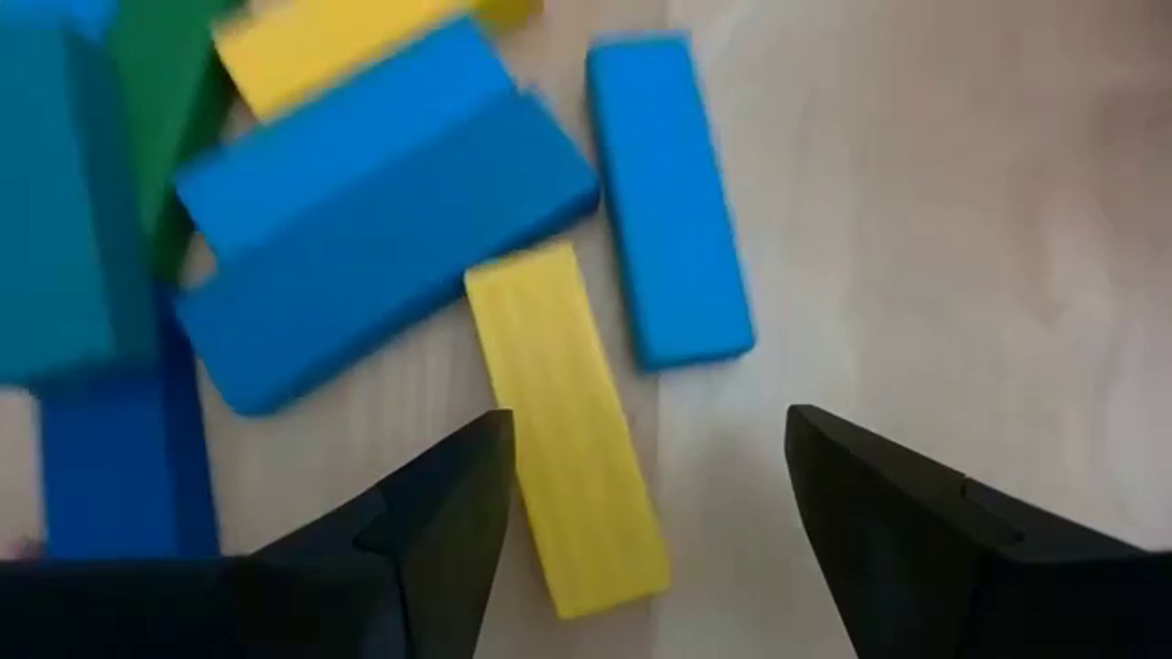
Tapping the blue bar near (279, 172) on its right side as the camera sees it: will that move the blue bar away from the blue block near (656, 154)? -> Yes.
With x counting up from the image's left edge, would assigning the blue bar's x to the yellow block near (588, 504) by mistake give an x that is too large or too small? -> Too small.
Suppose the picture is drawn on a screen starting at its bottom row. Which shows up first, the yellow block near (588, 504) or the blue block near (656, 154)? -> The yellow block.
